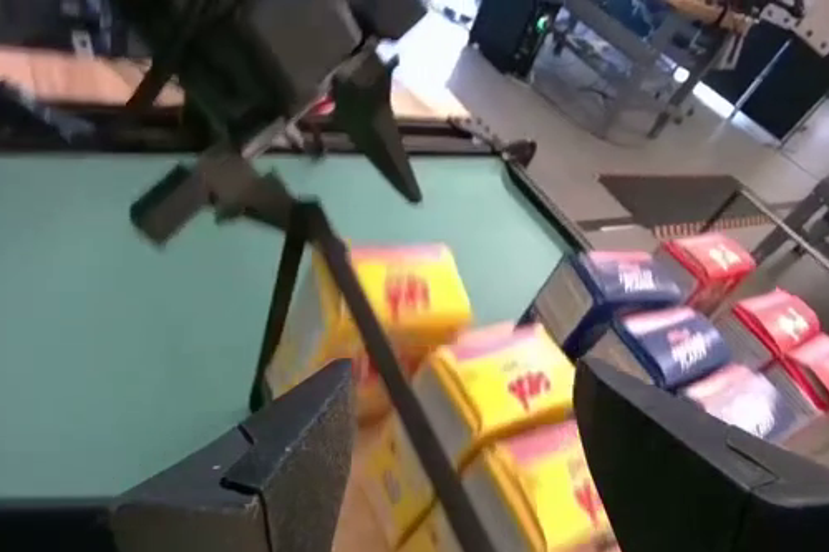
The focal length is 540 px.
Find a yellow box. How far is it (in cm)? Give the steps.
Location: (528, 481)
Edge pixels: (511, 438), (566, 550)
Size in pixels = √((566 − 511)² + (550 − 438)²) = 125 px
Real size ≈ 4.2 cm
Depth = focal length × real size / size in pixels = 540 × 4.2 / 125 = 18.1 cm
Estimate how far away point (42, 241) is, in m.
0.37
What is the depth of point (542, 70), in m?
3.47
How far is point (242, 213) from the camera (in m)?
0.25
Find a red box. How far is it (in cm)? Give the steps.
Location: (705, 259)
Edge pixels: (677, 239), (729, 290)
Size in pixels = √((729 − 677)² + (290 − 239)²) = 73 px
Real size ≈ 5.0 cm
Depth = focal length × real size / size in pixels = 540 × 5.0 / 73 = 37.0 cm
